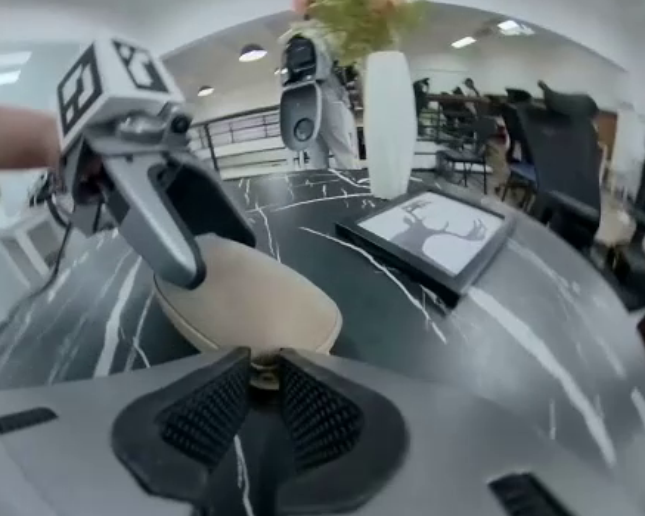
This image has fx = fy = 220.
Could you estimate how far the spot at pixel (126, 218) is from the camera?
95 mm.

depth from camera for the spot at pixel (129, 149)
97 mm.

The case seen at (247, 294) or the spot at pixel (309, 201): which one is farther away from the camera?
The spot at pixel (309, 201).

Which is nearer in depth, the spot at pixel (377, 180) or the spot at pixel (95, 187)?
The spot at pixel (95, 187).

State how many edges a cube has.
Twelve edges

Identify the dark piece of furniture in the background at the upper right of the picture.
It is a black office chair.

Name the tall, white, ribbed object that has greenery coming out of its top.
It is a white vase holding a plant or flowers.

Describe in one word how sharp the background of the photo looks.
Blurry

